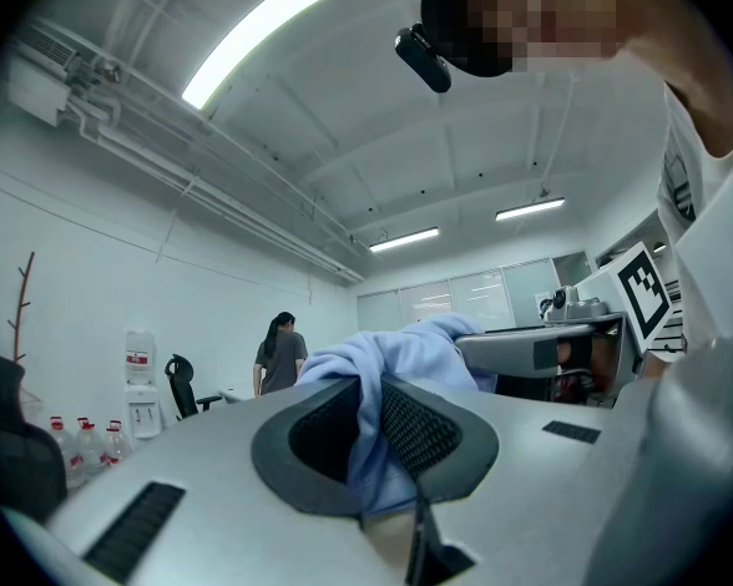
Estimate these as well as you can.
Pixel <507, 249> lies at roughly 307.0 centimetres from the camera.
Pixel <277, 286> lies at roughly 265.6 centimetres from the camera.
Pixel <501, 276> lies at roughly 306.0 centimetres from the camera.
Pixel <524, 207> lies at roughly 206.8 centimetres from the camera.
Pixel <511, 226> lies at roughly 307.4 centimetres from the camera.
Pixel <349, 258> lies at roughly 421.2 centimetres from the camera.
